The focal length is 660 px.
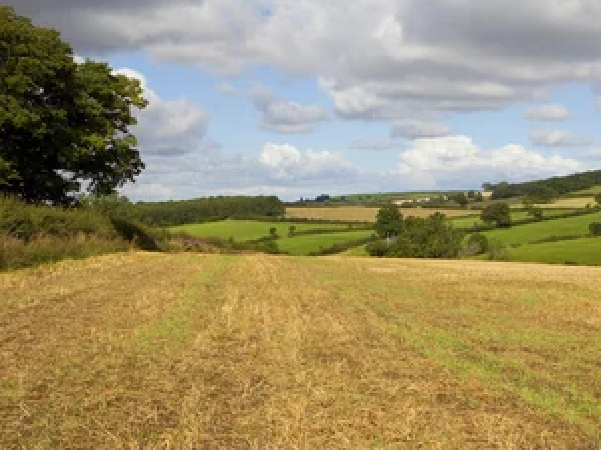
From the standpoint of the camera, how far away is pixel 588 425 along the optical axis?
7.18 meters

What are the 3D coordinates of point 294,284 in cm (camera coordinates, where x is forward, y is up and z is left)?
(2583, -226, 15)

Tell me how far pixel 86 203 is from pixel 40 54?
1848cm

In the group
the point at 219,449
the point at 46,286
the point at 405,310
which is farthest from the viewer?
the point at 46,286

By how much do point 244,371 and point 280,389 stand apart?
1249 millimetres

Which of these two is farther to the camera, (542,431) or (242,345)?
(242,345)

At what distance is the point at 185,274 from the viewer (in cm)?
2824

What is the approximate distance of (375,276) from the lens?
3275 centimetres

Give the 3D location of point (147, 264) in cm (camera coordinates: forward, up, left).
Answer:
(3416, -192, 750)

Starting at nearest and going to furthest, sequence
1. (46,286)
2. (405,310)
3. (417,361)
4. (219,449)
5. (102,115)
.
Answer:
(219,449) < (417,361) < (405,310) < (46,286) < (102,115)

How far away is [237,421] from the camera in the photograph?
24.8 feet

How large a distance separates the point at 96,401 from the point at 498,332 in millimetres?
8824

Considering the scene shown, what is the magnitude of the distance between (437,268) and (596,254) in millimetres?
41774

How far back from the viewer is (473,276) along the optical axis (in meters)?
33.9

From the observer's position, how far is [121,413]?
25.7 ft

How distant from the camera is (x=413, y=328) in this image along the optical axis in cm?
1453

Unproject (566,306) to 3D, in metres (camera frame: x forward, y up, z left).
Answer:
(19.10, -2.41, -7.89)

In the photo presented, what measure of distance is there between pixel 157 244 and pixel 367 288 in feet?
116

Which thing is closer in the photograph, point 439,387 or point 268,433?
point 268,433

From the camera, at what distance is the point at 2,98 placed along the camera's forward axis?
120 feet

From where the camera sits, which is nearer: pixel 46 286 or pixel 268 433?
pixel 268 433

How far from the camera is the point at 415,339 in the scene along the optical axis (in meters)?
12.9

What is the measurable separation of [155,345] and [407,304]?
9298 mm
